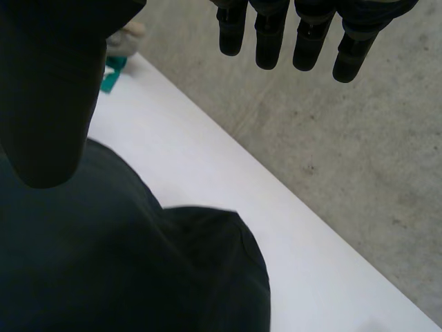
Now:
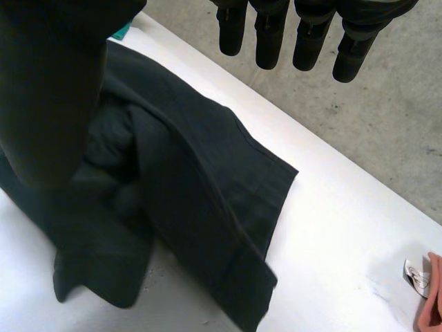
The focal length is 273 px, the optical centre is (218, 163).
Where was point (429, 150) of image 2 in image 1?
[395, 221]
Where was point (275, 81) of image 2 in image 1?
[257, 135]
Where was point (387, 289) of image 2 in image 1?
out of view
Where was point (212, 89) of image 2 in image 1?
[193, 146]
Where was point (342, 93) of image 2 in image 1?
[318, 156]
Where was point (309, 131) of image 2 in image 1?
[285, 188]
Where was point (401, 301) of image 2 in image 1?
out of view
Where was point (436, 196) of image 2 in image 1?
[400, 265]
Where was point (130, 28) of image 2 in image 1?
[121, 75]
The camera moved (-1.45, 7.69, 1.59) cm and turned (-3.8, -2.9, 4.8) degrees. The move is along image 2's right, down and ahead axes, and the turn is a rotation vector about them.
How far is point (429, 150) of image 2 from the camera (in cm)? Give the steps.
Same point in image 1: (395, 221)
Lens distortion: small
Without the rotation = (395, 221) rotated by (3.8, 2.9, -4.8) degrees = (417, 188)
Shift in y = 188 − 150 = 38 px
Pixels from centre = 188 − 163 = 25 px
Depth = (focal length × move down − pixels from centre × move ahead) / shift = (273 × 7.69 − 25 × 1.59) / 38 = (2099.37 − 39.75) / 38 = 2059.62 / 38 = 54.2 cm
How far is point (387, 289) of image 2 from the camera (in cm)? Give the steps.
Same point in image 1: out of view, so can't triangulate
Estimated depth ≈ 28.0 cm
